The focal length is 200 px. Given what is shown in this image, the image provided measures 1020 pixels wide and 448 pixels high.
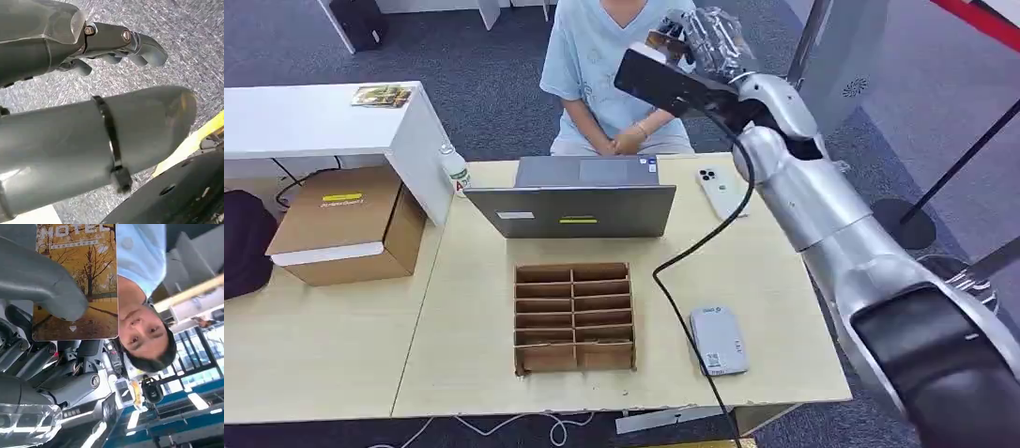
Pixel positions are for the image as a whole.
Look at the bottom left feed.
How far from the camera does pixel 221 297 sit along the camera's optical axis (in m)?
2.613

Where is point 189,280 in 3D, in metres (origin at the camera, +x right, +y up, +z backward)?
(0.958, 0.702, -2.694)

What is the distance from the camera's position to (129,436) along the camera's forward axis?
3.511 meters

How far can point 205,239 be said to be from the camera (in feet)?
8.838

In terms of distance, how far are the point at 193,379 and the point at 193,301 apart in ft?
11.037

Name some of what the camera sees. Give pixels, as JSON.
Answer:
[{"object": "yellow hotel card", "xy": [81, 280]}]

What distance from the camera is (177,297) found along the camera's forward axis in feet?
8.116

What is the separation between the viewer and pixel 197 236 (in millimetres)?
2723

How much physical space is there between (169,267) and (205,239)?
0.514m

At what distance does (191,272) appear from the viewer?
2.634m

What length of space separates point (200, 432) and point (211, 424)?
0.901 feet

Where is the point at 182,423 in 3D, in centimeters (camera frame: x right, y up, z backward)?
(111.3, -141.4, -342.0)

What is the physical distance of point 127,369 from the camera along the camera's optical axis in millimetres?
1839

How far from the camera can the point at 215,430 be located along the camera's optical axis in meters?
3.111
